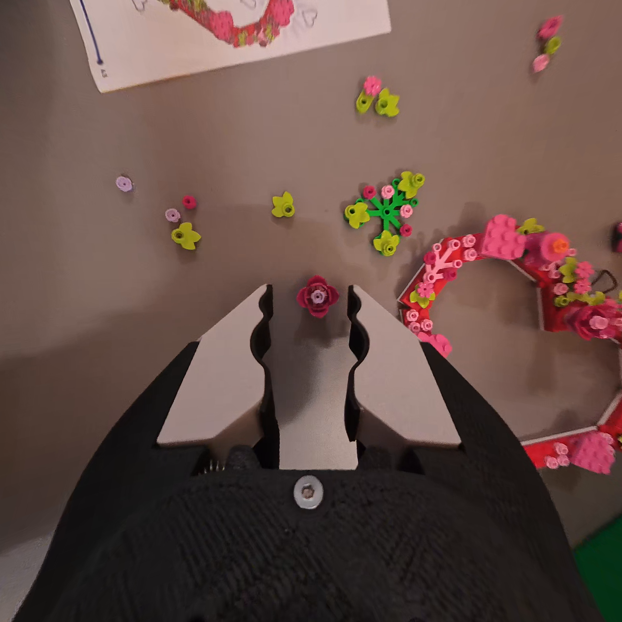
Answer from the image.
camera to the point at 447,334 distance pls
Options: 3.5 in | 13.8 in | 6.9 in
6.9 in
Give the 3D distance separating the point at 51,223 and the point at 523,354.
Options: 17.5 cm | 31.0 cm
31.0 cm
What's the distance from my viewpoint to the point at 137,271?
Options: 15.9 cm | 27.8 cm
15.9 cm
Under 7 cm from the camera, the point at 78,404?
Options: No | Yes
No
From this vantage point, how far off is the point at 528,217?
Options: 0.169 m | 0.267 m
0.169 m
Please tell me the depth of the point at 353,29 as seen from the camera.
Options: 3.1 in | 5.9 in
5.9 in
